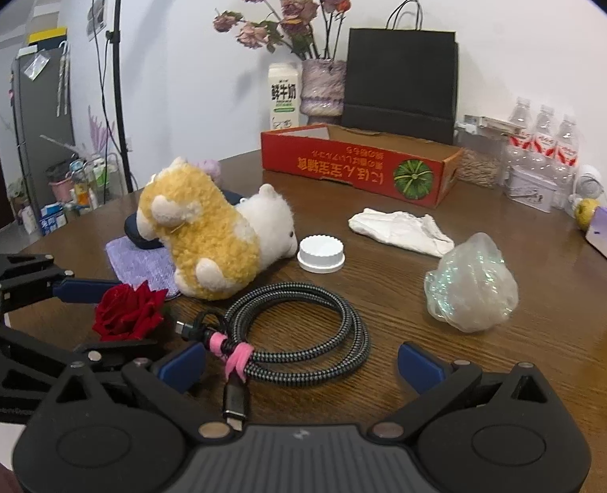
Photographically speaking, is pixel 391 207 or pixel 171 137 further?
pixel 171 137

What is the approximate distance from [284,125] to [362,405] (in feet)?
2.220

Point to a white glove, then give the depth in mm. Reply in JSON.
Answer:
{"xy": [401, 229], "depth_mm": 297}

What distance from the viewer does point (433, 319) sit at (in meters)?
0.195

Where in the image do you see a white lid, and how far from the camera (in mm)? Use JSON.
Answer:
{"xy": [320, 253], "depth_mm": 241}

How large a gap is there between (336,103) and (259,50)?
39.2 cm

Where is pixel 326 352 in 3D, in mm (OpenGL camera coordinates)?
(13, -59, -157)

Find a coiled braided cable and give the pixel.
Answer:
(297, 333)

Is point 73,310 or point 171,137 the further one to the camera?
point 171,137

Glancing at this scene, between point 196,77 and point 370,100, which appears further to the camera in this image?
point 196,77

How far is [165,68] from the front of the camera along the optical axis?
1.017 metres

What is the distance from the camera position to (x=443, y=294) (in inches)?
6.81

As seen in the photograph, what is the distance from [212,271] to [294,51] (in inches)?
26.42

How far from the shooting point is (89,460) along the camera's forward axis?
3.3 centimetres

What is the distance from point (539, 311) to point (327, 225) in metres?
0.240

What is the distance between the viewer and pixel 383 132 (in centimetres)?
60.1

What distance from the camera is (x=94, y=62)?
4.345 ft

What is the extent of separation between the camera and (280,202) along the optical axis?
247mm

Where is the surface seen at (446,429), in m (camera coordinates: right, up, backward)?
(0.031, -0.038, -0.048)

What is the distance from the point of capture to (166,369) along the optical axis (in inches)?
3.55
